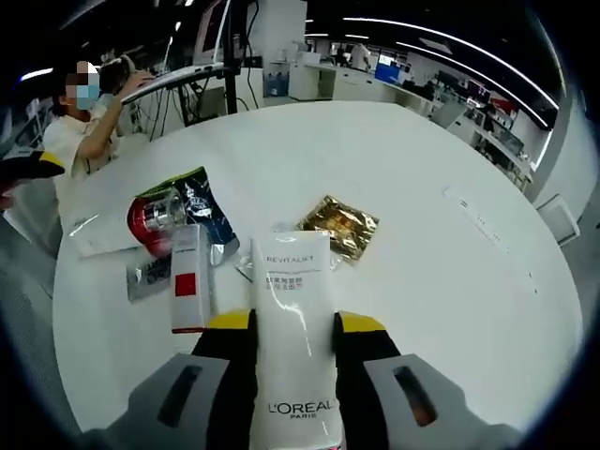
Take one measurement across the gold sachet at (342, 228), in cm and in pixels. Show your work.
Actual size: about 6.4 cm
Opposite edges: (312, 210), (367, 243)
Size in pixels = sqrt((367 - 312)^2 + (243 - 210)^2) = 64 px
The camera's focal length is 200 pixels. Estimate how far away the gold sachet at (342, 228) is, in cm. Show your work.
Distance from the camera = focal length * actual size / size in pixels = 200 * 6.4 / 64 = 20.0 cm
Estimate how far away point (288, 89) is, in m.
3.10
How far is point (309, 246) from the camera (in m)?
0.15
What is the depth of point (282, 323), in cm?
10.8
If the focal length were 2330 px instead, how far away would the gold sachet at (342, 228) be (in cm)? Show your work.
Distance from the camera = focal length * actual size / size in pixels = 2330 * 6.4 / 64 = 233.0 cm
